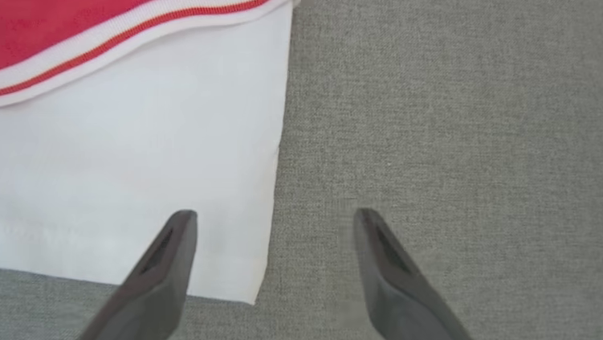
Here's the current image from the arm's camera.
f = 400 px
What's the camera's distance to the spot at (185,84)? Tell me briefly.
Depth: 15.2 cm.
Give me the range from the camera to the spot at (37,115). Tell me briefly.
It's roughly 14.3 cm from the lens.
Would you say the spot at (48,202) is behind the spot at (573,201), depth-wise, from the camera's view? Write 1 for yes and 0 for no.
0
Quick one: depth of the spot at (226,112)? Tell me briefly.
About 15.0 cm.
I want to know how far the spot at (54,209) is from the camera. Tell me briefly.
Estimated at 13.4 cm.
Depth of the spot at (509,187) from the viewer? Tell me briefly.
Somewhere near 16.5 cm.
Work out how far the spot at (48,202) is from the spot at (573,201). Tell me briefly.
Best guess: 20.6 cm.
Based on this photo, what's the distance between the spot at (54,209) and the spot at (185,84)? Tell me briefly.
Somewhere around 6.5 cm.
